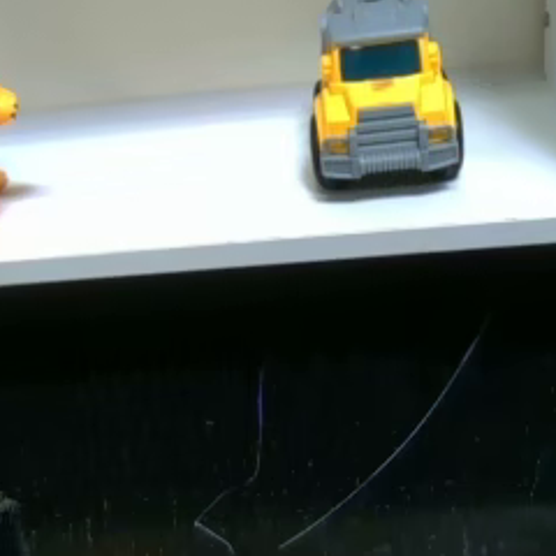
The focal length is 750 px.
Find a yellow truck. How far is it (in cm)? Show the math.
Pixel: (388, 112)
Endpoints: (317, 90), (446, 78)
Size in pixels = √((446 - 317)² + (90 - 78)²) = 130 px
Actual size ≈ 5.3 cm
Depth = focal length × actual size / size in pixels = 750 × 5.3 / 130 = 30.6 cm
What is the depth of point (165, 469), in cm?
33.4
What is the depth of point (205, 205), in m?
0.334
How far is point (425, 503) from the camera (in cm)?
30.4
